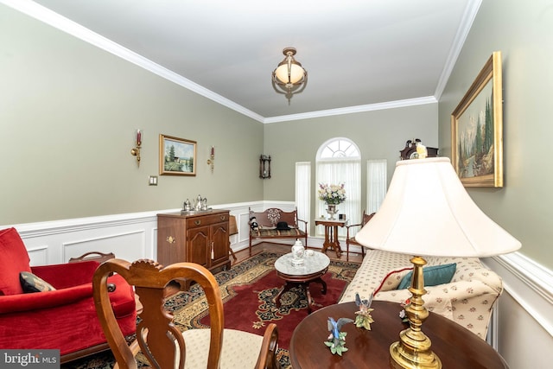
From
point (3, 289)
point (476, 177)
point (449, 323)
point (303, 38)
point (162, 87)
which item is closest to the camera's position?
point (449, 323)

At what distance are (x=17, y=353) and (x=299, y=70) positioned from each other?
3.14 metres

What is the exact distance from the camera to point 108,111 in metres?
2.90

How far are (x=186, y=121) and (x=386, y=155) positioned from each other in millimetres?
3687

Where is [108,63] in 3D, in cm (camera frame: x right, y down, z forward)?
(-195, -141, 289)

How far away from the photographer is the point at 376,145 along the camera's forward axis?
16.1ft

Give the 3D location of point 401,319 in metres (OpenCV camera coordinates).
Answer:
(0.62, 0.67, 1.24)

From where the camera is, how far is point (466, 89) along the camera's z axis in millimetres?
2527

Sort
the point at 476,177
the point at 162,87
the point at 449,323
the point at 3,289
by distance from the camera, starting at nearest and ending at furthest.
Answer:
the point at 449,323, the point at 3,289, the point at 476,177, the point at 162,87

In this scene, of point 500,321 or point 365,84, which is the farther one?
point 365,84

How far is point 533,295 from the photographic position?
47.6 inches

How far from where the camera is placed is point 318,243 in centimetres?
535

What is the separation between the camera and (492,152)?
171cm

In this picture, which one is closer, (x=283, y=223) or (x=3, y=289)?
(x=3, y=289)

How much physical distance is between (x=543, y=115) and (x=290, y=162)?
15.1ft

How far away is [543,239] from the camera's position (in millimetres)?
1191

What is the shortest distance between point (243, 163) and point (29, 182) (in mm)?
3368

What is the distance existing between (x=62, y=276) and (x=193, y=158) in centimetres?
232

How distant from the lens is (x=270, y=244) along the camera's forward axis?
18.5ft

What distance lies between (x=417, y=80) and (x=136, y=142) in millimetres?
4120

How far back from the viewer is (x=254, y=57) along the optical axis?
10.4 feet

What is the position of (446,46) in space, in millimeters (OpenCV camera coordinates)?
(1960, -1596, 2877)

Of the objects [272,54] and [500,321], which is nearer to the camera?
[500,321]
